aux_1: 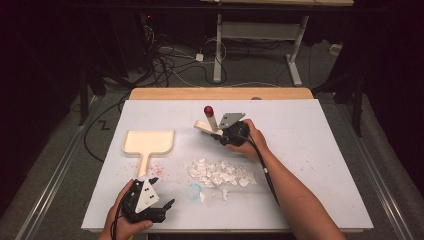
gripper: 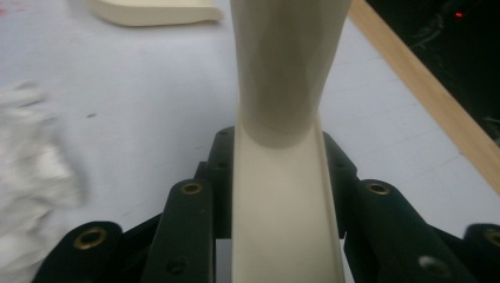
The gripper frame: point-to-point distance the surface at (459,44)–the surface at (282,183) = 69.1 in.
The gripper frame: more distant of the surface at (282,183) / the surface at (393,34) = The surface at (393,34).
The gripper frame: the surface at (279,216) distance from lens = 2.8 in.
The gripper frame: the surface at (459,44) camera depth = 52.9 in.
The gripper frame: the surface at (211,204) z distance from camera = 2.6 in.
